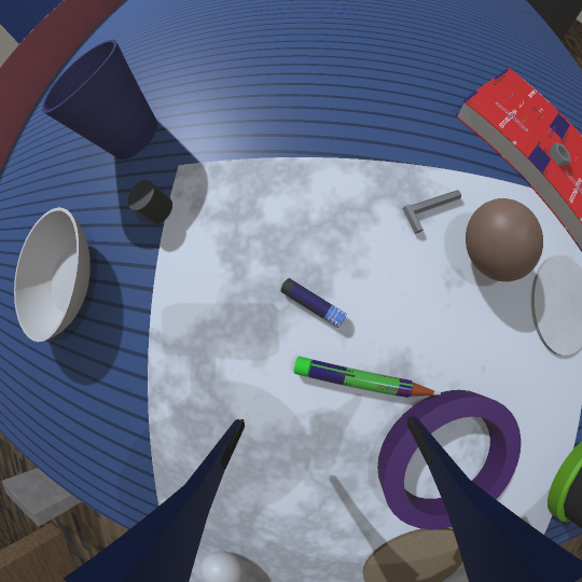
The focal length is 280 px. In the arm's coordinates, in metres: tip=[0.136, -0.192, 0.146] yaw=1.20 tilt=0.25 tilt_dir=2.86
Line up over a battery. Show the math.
Battery: pixel (313, 302)
Going straight down, the gripper lands at: (327, 394)
Gap right in the image: about -0.008 m
Gap up in the image: about 0.060 m
Image right, in the arm's axes = (cos(yaw), sin(yaw)) = (cos(1.20), sin(1.20)) = (0.362, 0.932)
Image up, in the arm's axes = (-sin(yaw), cos(yaw)) = (-0.932, 0.362)
Move = gap right * image right + gap up * image up = -0.008 * (0.362, 0.932) + 0.060 * (-0.932, 0.362) = (-0.059, 0.014) m
Goal = tip + move = (0.136, -0.192) + (-0.059, 0.014) = (0.077, -0.178) m
Length of the move = sqrt((-0.059)^2 + 0.014^2) = 0.061 m
Lined up to begin with (within 0.02 m)? 0.061 >= 0.02, so no
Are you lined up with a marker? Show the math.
Marker: pixel (360, 378)
Going straight down, the gripper lands at: (327, 394)
Gap right in the image: about 0.020 m
Gap up in the image: about 0.012 m
Image right, in the arm's axes = (cos(yaw), sin(yaw)) = (cos(1.20), sin(1.20)) = (0.362, 0.932)
Image up, in the arm's axes = (-sin(yaw), cos(yaw)) = (-0.932, 0.362)
Move = gap right * image right + gap up * image up = 0.020 * (0.362, 0.932) + 0.012 * (-0.932, 0.362) = (-0.004, 0.023) m
Goal = tip + move = (0.136, -0.192) + (-0.004, 0.023) = (0.132, -0.169) m
Length of the move = sqrt((-0.004)^2 + 0.023^2) = 0.023 m
Lined up (within 0.02 m)? 0.023 >= 0.02, so no
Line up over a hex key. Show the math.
Hex key: pixel (427, 206)
Going straight down, the gripper lands at: (327, 394)
Gap right in the image: about 0.073 m
Gap up in the image: about 0.127 m
Image right, in the arm's axes = (cos(yaw), sin(yaw)) = (cos(1.20), sin(1.20)) = (0.362, 0.932)
Image up, in the arm's axes = (-sin(yaw), cos(yaw)) = (-0.932, 0.362)
Move = gap right * image right + gap up * image up = 0.073 * (0.362, 0.932) + 0.127 * (-0.932, 0.362) = (-0.092, 0.114) m
Goal = tip + move = (0.136, -0.192) + (-0.092, 0.114) = (0.044, -0.078) m
Length of the move = sqrt((-0.092)^2 + 0.114^2) = 0.146 m
Lined up to begin with (within 0.02 m)? 0.146 >= 0.02, so no
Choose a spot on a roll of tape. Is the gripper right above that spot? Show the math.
Roll of tape: pixel (433, 418)
Going straight down, the gripper lands at: (327, 394)
Gap right in the image: about 0.064 m
Gap up in the image: about -0.014 m
Image right, in the arm's axes = (cos(yaw), sin(yaw)) = (cos(1.20), sin(1.20)) = (0.362, 0.932)
Image up, in the arm's axes = (-sin(yaw), cos(yaw)) = (-0.932, 0.362)
Move = gap right * image right + gap up * image up = 0.064 * (0.362, 0.932) + (-0.014) * (-0.932, 0.362) = (0.036, 0.055) m
Goal = tip + move = (0.136, -0.192) + (0.036, 0.055) = (0.172, -0.137) m
Length of the move = sqrt(0.036^2 + 0.055^2) = 0.066 m
Lined up (within 0.02 m)? 0.066 >= 0.02, so no
